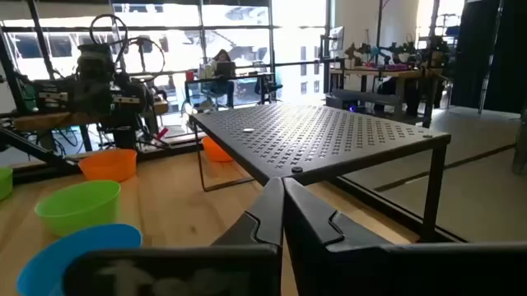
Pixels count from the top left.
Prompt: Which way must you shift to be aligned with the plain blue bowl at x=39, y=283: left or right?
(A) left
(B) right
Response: (A) left

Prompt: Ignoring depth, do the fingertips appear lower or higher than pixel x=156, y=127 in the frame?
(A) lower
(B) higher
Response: (A) lower

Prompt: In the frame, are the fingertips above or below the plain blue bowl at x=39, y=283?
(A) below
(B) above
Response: (B) above

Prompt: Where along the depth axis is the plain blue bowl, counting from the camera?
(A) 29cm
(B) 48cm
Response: (A) 29cm

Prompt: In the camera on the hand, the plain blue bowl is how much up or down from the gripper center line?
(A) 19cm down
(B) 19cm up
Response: (A) 19cm down

